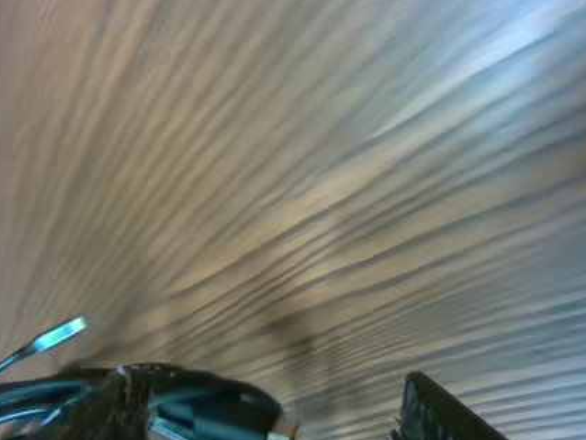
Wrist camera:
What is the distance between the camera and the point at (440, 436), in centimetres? approx. 7 cm
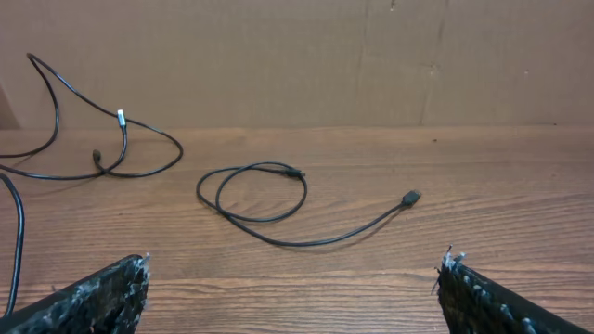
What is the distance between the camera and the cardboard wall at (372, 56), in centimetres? approx. 57 cm
